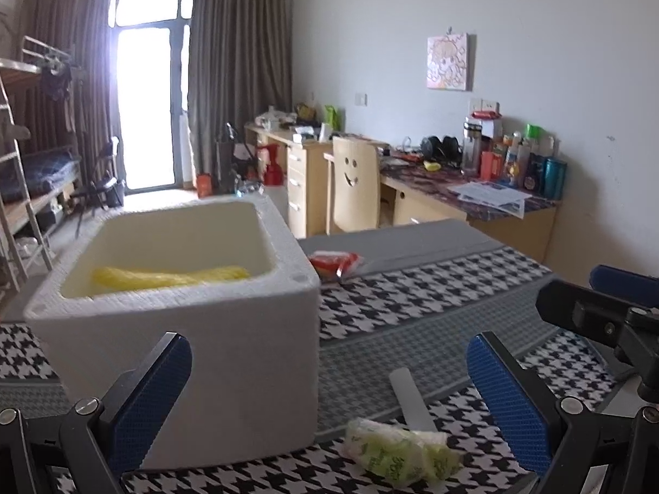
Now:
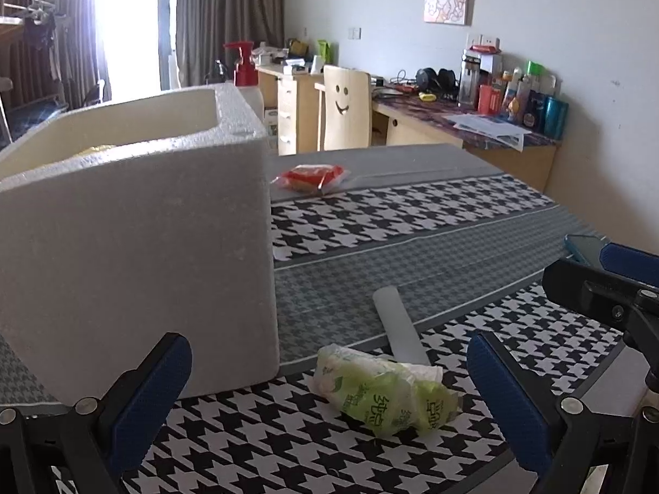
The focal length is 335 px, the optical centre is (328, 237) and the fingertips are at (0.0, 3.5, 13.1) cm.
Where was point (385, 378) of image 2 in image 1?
[401, 443]
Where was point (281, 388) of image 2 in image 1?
[316, 453]
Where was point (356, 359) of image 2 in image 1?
[378, 430]
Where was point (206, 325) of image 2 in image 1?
[263, 409]
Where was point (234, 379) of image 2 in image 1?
[277, 447]
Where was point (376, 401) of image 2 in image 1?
[394, 461]
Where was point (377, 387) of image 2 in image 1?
[395, 450]
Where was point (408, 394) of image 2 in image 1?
[419, 454]
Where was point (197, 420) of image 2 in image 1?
[247, 479]
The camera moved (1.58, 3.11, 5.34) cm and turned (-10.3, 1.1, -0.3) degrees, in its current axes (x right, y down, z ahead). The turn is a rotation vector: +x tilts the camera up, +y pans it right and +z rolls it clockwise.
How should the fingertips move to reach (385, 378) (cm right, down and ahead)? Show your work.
Same point in image 1: (401, 443)
Lens distortion: too large to triangulate
Depth by eye ≈ 17.9 cm
Right of the camera ≈ 3.3 cm
Down from the camera ≈ 8.1 cm
Offset = (right, down, depth) - fingertips = (3.3, 8.1, 17.9) - (0.0, 3.5, 13.1) = (3.3, 4.6, 4.8) cm
Would the fingertips close on that exact spot? no
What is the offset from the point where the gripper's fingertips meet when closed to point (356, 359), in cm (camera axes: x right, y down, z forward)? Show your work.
Same point in image 1: (378, 430)
Lens distortion: too large to triangulate
Depth by eye ≈ 19.2 cm
Right of the camera ≈ 1.7 cm
Down from the camera ≈ 7.3 cm
Offset = (right, down, depth) - fingertips = (1.7, 7.3, 19.2) - (0.0, 3.5, 13.1) = (1.7, 3.8, 6.1) cm
Would the fingertips close on that exact spot? no
